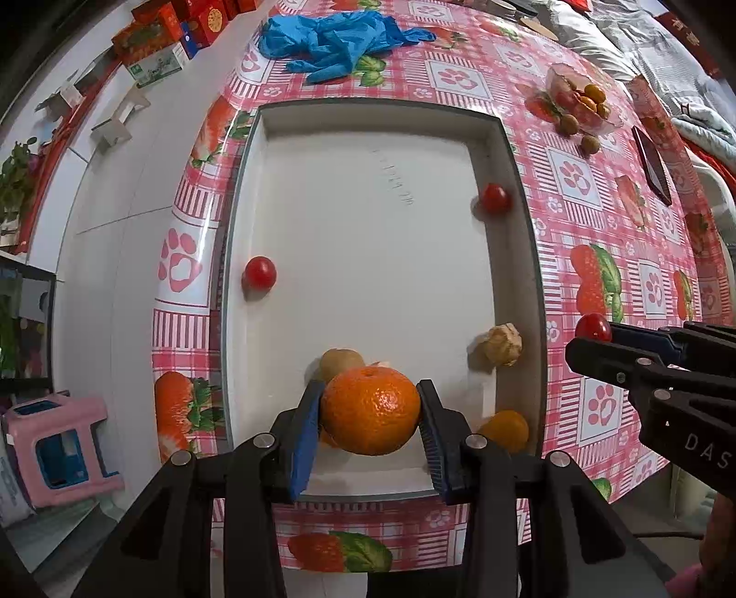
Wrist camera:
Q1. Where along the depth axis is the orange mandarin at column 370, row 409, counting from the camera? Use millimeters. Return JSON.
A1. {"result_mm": 96}

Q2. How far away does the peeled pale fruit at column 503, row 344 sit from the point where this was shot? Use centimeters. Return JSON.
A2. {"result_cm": 17.7}

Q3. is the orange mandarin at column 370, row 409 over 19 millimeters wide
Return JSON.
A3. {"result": true}

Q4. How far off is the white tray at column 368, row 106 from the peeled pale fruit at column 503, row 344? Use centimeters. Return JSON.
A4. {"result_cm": 21.4}

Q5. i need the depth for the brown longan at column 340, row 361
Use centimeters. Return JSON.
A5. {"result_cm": 17.0}

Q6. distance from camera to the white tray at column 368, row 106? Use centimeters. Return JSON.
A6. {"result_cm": 19.1}

